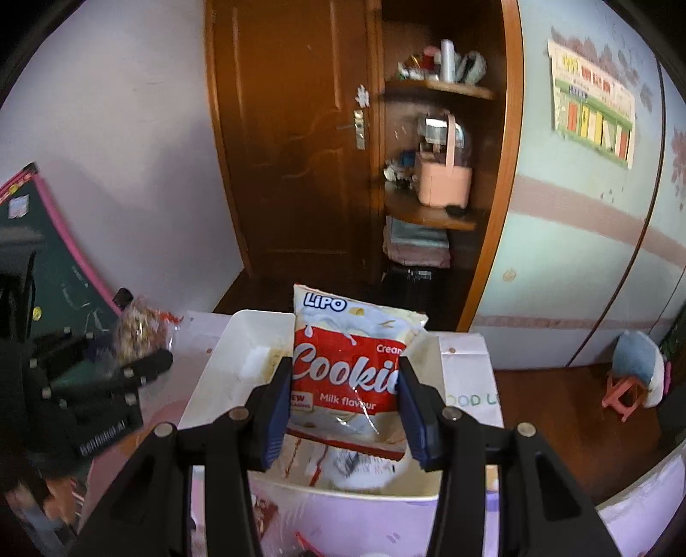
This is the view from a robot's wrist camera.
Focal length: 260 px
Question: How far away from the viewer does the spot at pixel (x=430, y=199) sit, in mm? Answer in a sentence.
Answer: Looking through the camera, the spot at pixel (x=430, y=199) is about 794 mm away.

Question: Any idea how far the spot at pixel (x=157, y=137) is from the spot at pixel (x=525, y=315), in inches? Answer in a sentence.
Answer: The vector from the spot at pixel (x=157, y=137) to the spot at pixel (x=525, y=315) has a length of 66 in.

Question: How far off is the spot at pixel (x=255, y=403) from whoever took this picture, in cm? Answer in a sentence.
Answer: From where the picture was taken, the spot at pixel (x=255, y=403) is about 8 cm away.

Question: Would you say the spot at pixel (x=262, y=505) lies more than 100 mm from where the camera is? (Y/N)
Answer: Y

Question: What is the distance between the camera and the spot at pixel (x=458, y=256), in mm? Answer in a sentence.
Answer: Looking through the camera, the spot at pixel (x=458, y=256) is about 906 mm away.

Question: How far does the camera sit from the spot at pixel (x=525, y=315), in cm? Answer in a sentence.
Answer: Along the camera's viewing axis, the spot at pixel (x=525, y=315) is 84 cm out.

